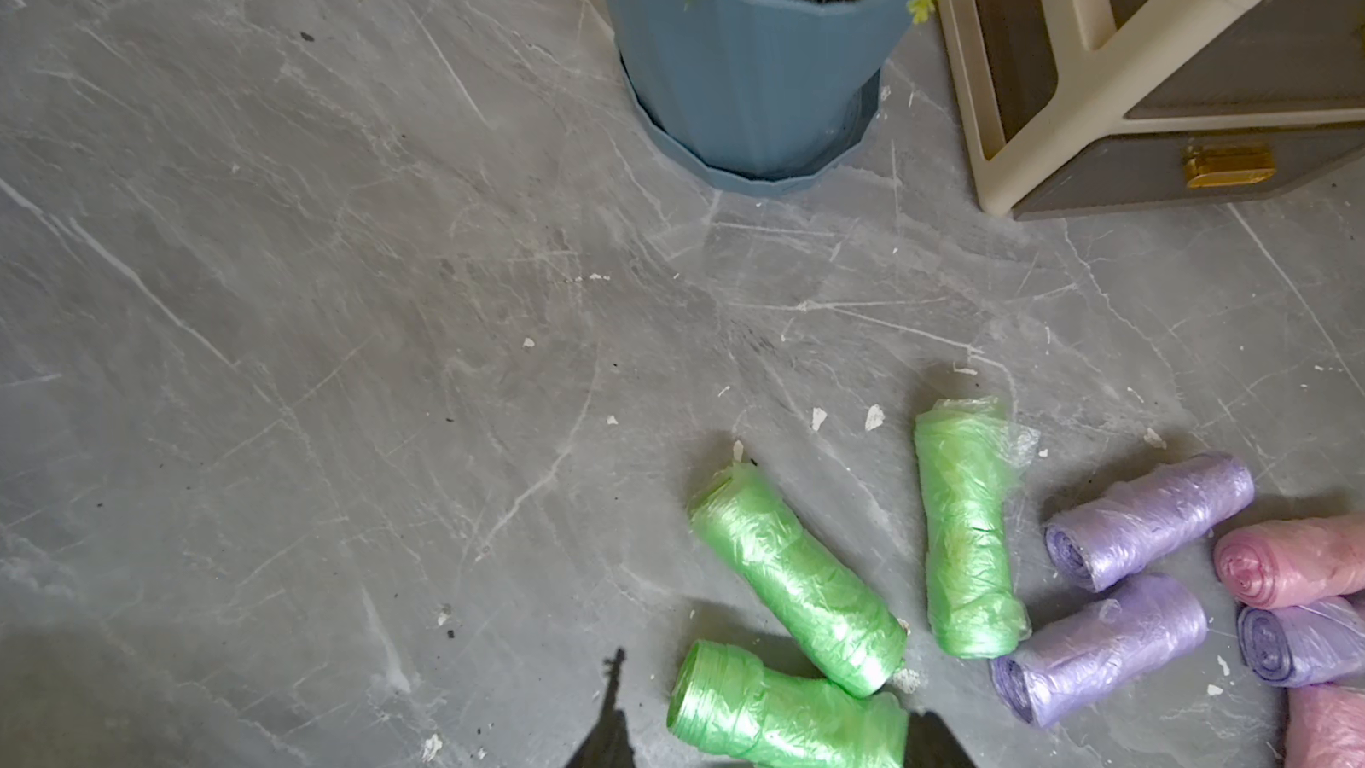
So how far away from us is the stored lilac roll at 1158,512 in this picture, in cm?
27.5 centimetres
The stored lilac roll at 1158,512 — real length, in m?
0.104 metres
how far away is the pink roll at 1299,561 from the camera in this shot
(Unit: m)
0.287 metres
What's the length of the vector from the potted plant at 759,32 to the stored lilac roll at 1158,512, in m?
0.264 metres
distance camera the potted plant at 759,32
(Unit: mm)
177 millimetres
